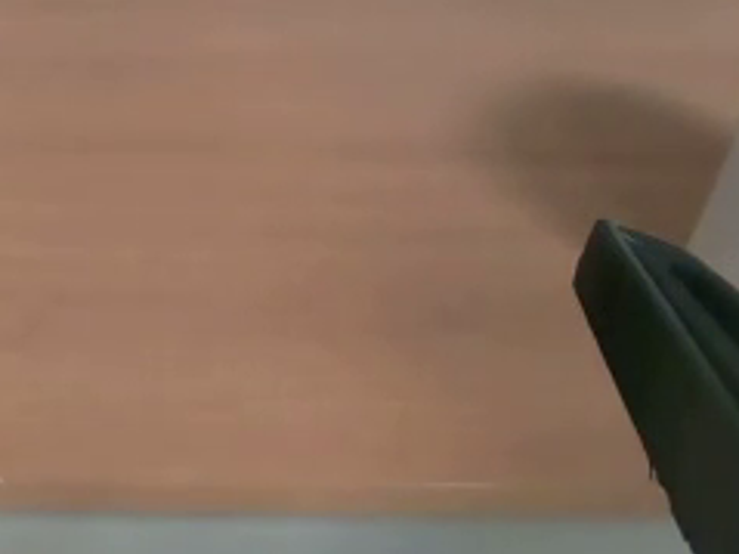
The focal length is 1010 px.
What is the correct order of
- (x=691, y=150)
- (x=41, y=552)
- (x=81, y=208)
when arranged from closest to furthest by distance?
(x=41, y=552) → (x=81, y=208) → (x=691, y=150)

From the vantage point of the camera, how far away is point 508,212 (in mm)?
571

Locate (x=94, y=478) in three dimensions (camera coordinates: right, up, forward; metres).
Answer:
(-0.106, -0.078, 0.375)

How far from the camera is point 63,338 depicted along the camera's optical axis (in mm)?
436

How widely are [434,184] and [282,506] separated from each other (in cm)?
25.0

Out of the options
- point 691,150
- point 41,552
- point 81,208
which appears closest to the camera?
point 41,552

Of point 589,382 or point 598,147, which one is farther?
point 598,147

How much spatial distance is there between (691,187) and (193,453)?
1.146 ft

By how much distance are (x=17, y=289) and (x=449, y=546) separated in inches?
9.00

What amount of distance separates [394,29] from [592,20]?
15.2 cm

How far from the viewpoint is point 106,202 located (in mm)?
530

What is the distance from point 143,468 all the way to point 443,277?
19.5 cm

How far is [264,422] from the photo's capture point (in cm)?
41.6

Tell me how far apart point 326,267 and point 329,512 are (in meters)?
0.15

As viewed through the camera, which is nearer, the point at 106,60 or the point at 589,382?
the point at 589,382

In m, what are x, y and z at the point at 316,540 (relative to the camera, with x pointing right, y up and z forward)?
(-0.022, -0.108, 0.415)

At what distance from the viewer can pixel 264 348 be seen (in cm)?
45.4

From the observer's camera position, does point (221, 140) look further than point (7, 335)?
Yes

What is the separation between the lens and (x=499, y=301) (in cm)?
50.5

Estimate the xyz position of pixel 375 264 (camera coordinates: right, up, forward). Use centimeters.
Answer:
(0.1, 0.6, 51.5)

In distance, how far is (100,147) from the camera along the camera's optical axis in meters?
0.57

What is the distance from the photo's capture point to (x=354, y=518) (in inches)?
15.81

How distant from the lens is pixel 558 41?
76.6cm
